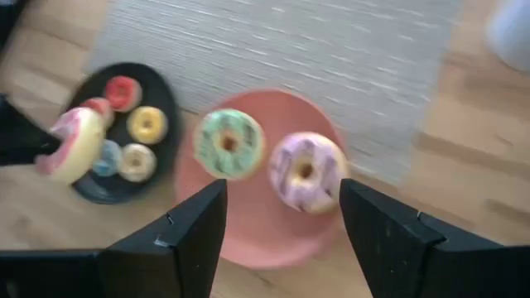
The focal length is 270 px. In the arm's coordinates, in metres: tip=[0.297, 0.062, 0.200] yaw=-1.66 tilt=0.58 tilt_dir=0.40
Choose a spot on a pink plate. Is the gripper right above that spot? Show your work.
Pink plate: pixel (249, 223)
Spot straight below the gripper: (322, 191)
Error right in the picture: about -0.089 m
Error up in the picture: about -0.038 m
Picture right, in the arm's axes = (cos(yaw), sin(yaw)) = (cos(-1.66), sin(-1.66)) = (-0.089, -0.996)
Picture up, in the arm's axes = (-sin(yaw), cos(yaw)) = (0.996, -0.089)
Move = error right * picture right + error up * picture up = -0.089 * (-0.089, -0.996) + (-0.038) * (0.996, -0.089) = (-0.030, 0.092) m
Goal = tip + move = (0.297, 0.062) + (-0.030, 0.092) = (0.267, 0.154) m
Length of the move = sqrt((-0.030)^2 + 0.092^2) = 0.097 m
Lined up (within 0.02 m)? 0.097 >= 0.02, so no
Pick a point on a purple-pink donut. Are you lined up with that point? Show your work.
Purple-pink donut: pixel (305, 170)
Spot straight below the gripper: (322, 191)
Error right in the picture: about -0.019 m
Error up in the picture: about 0.022 m
Picture right, in the arm's axes = (cos(yaw), sin(yaw)) = (cos(-1.66), sin(-1.66)) = (-0.089, -0.996)
Picture up, in the arm's axes = (-sin(yaw), cos(yaw)) = (0.996, -0.089)
Move = error right * picture right + error up * picture up = -0.019 * (-0.089, -0.996) + 0.022 * (0.996, -0.089) = (0.024, 0.017) m
Goal = tip + move = (0.297, 0.062) + (0.024, 0.017) = (0.321, 0.079) m
Length of the move = sqrt(0.024^2 + 0.017^2) = 0.029 m
Lined up (within 0.02 m)? 0.029 >= 0.02, so no
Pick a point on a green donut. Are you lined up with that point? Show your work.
Green donut: pixel (229, 143)
Spot straight below the gripper: (322, 191)
Error right in the picture: about -0.106 m
Error up in the picture: about 0.055 m
Picture right, in the arm's axes = (cos(yaw), sin(yaw)) = (cos(-1.66), sin(-1.66)) = (-0.089, -0.996)
Picture up, in the arm's axes = (-sin(yaw), cos(yaw)) = (0.996, -0.089)
Move = error right * picture right + error up * picture up = -0.106 * (-0.089, -0.996) + 0.055 * (0.996, -0.089) = (0.064, 0.101) m
Goal = tip + move = (0.297, 0.062) + (0.064, 0.101) = (0.361, 0.163) m
Length of the move = sqrt(0.064^2 + 0.101^2) = 0.120 m
Lined up (within 0.02 m)? 0.120 >= 0.02, so no
